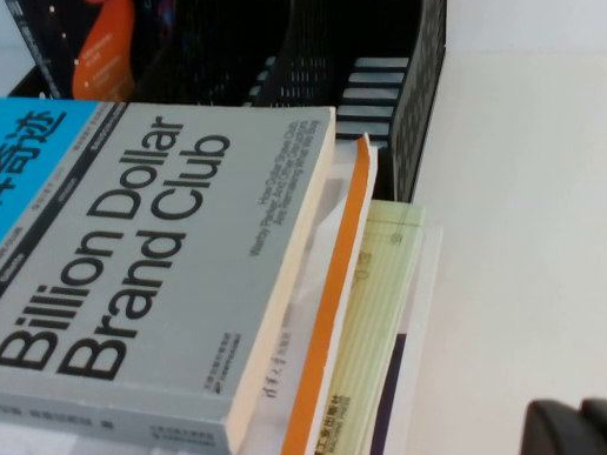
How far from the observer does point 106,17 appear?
49.3 cm

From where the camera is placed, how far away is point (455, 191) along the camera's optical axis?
488 mm

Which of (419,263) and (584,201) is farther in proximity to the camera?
(584,201)

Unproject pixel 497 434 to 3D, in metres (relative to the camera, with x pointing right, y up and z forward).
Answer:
(0.097, -0.104, 0.356)

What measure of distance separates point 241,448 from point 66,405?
6.2cm

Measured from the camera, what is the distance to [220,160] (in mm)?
329

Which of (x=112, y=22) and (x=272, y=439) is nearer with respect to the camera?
(x=272, y=439)

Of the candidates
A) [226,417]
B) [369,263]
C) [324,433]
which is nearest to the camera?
[226,417]

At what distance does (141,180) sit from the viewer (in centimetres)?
32.6

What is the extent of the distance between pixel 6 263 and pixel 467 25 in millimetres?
433

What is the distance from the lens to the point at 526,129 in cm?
52.5

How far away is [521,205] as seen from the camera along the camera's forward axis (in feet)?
1.545

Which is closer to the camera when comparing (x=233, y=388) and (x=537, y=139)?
(x=233, y=388)

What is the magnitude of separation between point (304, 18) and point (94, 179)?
21.9 centimetres

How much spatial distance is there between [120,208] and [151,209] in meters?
0.014

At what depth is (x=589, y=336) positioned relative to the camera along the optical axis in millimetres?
392

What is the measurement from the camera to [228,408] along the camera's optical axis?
9.13 inches

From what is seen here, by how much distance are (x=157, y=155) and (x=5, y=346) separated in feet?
0.382

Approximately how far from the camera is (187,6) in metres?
0.494

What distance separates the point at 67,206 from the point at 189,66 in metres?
0.210

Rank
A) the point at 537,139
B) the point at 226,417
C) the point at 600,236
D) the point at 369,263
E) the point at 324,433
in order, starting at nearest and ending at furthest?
the point at 226,417 < the point at 324,433 < the point at 369,263 < the point at 600,236 < the point at 537,139

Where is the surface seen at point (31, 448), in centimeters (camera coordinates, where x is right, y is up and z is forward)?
(-9.8, -8.0, 25.4)

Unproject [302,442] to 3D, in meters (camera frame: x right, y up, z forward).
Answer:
(0.000, -0.075, 0.245)
